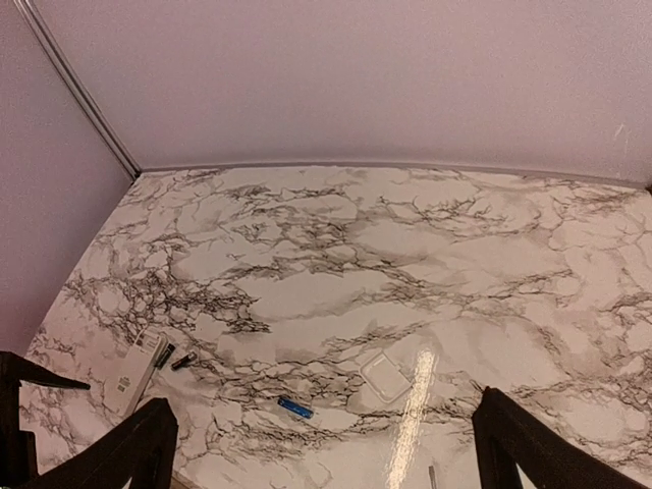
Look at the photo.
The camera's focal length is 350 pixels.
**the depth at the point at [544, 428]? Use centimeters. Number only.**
6.7

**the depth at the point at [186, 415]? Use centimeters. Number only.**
39.8

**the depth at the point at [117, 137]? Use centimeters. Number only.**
80.3

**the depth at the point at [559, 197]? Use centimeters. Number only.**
44.8

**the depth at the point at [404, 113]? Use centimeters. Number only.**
52.2

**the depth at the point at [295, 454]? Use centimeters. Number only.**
33.8

